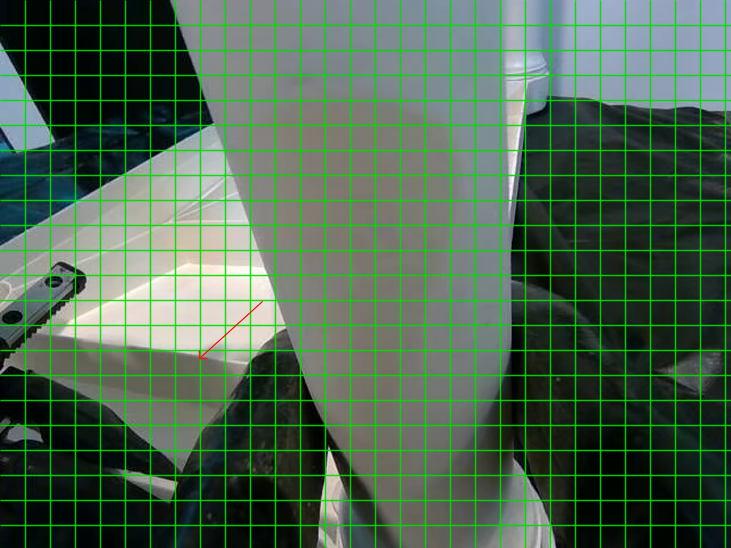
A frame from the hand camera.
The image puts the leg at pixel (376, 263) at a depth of 5 cm.
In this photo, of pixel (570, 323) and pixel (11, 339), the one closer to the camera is pixel (570, 323).
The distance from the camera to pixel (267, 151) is 5 cm.
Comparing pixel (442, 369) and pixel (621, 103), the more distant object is pixel (621, 103).
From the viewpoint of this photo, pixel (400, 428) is 6 cm away.
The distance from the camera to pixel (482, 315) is 6 cm.
